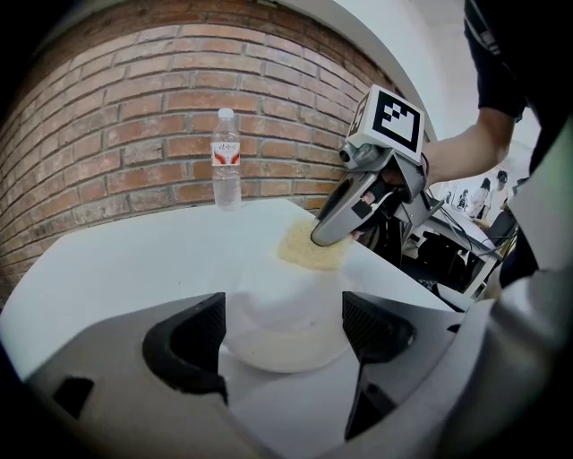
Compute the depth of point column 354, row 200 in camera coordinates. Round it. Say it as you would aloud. Thirteen centimetres.
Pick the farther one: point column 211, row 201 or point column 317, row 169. Point column 317, row 169.
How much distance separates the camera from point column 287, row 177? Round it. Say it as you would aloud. Forty-two centimetres.
